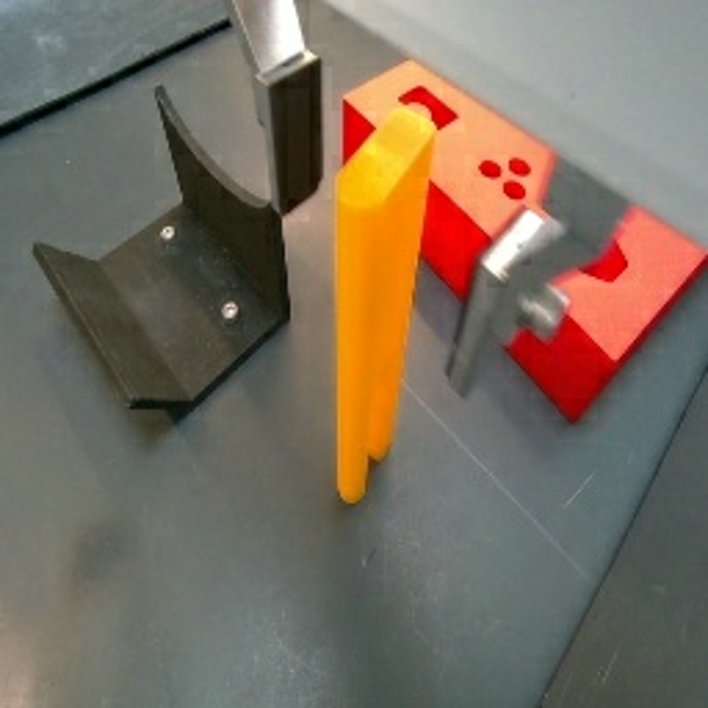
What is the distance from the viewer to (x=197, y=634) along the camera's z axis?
0.204 metres

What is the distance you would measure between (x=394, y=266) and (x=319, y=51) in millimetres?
383

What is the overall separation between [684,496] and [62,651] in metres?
0.308

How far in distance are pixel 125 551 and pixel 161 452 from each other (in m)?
0.043

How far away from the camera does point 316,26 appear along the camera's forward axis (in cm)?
47.5

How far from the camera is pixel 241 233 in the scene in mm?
271

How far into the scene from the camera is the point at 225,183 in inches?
10.30

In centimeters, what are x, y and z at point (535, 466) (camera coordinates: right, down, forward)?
(10.8, 4.7, 24.6)

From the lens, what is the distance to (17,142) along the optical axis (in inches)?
14.54

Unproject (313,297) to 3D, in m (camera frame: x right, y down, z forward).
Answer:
(-0.022, -0.031, 0.299)

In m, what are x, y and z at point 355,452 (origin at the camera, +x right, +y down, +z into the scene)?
(0.004, 0.033, 0.198)

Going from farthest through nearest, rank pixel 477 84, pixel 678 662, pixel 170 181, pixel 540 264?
1. pixel 170 181
2. pixel 678 662
3. pixel 540 264
4. pixel 477 84

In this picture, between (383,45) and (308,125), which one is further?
(383,45)

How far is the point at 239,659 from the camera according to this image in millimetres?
200

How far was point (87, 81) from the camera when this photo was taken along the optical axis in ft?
1.311

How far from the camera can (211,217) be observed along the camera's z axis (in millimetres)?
300

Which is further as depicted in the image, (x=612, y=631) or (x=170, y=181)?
(x=170, y=181)

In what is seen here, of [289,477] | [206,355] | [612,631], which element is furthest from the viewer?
[206,355]

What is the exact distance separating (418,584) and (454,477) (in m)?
0.050

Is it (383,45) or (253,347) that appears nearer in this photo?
(253,347)

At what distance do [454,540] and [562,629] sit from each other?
5.8cm

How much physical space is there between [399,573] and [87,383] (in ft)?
0.670

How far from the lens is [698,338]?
289 mm
